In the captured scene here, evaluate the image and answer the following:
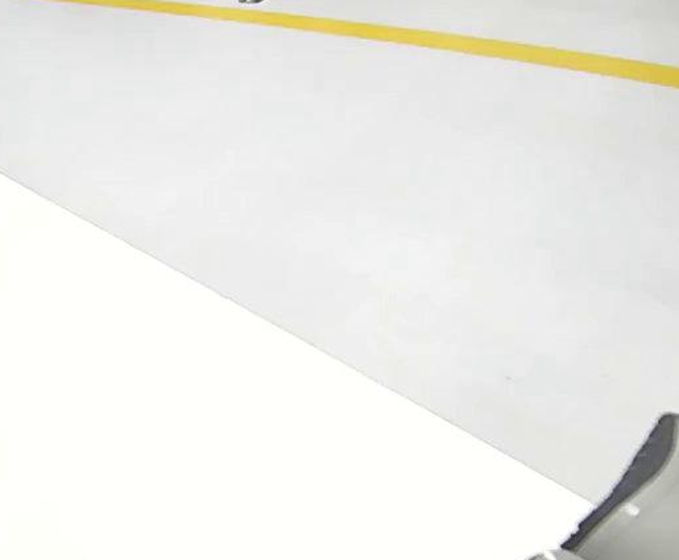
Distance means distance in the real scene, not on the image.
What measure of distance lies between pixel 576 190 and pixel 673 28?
74.7 cm

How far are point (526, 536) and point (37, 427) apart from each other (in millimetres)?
329

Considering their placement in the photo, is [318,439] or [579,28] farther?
[579,28]

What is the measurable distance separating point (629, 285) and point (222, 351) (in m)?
1.017

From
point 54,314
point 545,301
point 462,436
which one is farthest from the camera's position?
point 545,301

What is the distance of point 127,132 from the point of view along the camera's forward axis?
1820 mm

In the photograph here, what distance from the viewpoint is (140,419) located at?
41.0 centimetres

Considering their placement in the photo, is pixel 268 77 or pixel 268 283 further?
pixel 268 77

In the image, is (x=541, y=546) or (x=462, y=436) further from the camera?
(x=462, y=436)

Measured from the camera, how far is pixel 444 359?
1173mm

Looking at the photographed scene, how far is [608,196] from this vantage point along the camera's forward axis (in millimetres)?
1434

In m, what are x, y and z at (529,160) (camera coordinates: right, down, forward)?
(0.422, -0.272, 1.548)

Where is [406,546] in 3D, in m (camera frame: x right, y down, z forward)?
(0.036, 0.140, 0.326)

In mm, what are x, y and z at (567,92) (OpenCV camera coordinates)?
(556, -463, 1721)

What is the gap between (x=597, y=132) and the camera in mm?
1593

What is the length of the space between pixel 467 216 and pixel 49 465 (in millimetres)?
1170

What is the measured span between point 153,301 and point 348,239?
0.959m

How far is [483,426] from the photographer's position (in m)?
1.063

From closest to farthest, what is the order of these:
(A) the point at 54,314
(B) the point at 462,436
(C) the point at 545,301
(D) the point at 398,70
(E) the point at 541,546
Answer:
(E) the point at 541,546 → (B) the point at 462,436 → (A) the point at 54,314 → (C) the point at 545,301 → (D) the point at 398,70

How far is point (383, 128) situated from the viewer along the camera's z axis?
169.5cm

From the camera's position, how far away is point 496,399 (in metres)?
1.098

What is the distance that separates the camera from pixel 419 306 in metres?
1.271

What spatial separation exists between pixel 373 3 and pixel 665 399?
1605mm
